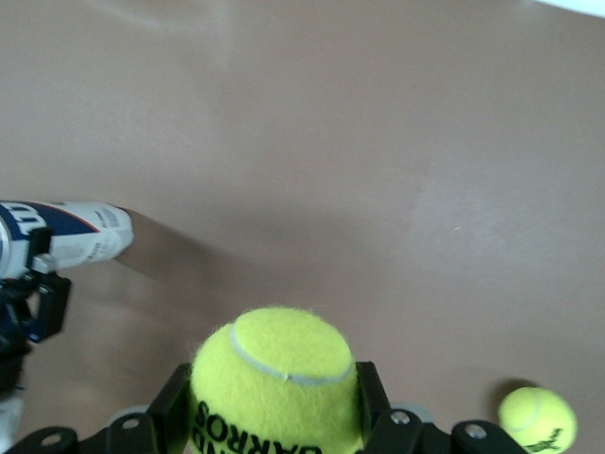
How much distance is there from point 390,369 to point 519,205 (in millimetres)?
245

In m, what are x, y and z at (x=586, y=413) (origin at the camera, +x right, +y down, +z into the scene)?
(0.324, 0.214, 0.441)

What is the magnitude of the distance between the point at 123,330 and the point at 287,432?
19.70 inches

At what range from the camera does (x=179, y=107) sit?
1.695ft

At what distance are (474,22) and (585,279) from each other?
1.041ft

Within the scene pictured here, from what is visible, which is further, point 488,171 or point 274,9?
point 274,9

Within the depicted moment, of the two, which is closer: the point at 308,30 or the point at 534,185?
the point at 534,185

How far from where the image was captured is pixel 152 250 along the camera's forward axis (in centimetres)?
52.9

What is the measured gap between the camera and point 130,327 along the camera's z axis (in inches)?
21.20

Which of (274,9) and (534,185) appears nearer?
(534,185)

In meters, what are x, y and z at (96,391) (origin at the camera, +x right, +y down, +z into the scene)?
(-0.294, 0.235, 0.551)

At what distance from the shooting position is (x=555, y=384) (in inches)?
17.53

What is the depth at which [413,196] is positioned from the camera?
468 mm

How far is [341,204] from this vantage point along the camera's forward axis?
0.483 meters

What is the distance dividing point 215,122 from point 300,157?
12.2 centimetres

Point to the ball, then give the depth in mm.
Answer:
(275, 391), 117 mm

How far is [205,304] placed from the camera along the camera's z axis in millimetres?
518

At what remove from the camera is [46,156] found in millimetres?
554
